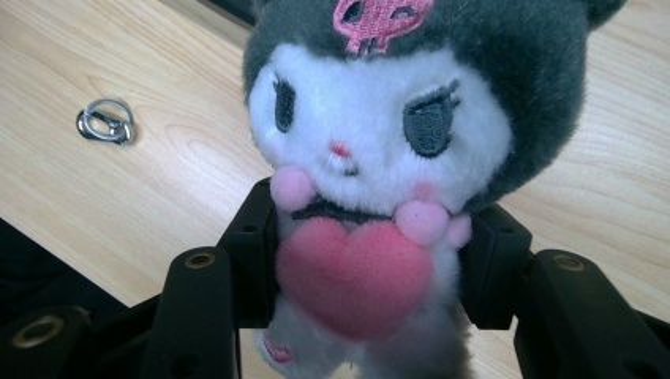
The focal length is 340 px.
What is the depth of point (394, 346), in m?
0.075
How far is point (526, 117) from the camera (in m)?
0.062
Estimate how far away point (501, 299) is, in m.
0.079
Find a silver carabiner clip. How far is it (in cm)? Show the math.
Position in the image: (119, 135)
Edges: (103, 141), (110, 99)
Span in the image = sqrt((110 - 103)^2 + (141 - 99)^2) = 43 px
Real span: about 3.3 cm
Depth = focal length * real span / span in the image = 340 * 3.3 / 43 = 26.1 cm
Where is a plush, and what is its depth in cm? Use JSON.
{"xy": [414, 95], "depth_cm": 6.5}
